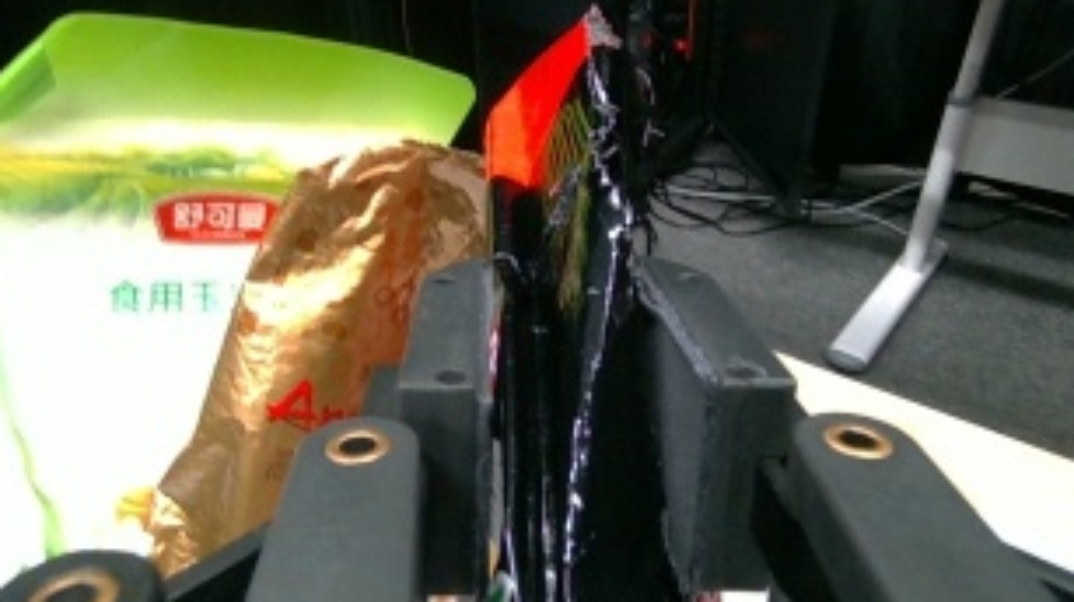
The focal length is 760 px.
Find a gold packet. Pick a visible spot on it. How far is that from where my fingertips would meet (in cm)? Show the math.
Where the fingertips would meet: pixel (554, 328), depth: about 11.2 cm
Gold packet: pixel (379, 222), depth: about 19.1 cm
Forward = object depth - fingertip depth = 19.1 - 11.2 = 7.9 cm
Right of the fingertips: about -3.8 cm
Down from the fingertips: about -2.1 cm
Straight-line distance = sqrt(forward^2 + right^2 + down^2) = sqrt(7.9^2 + (-3.8)^2 + (-2.1)^2) = 9.0 cm
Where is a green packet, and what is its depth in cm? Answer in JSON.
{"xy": [117, 159], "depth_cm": 22.8}
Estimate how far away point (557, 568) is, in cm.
8.6
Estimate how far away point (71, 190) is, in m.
0.228
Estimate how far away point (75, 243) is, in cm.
23.6
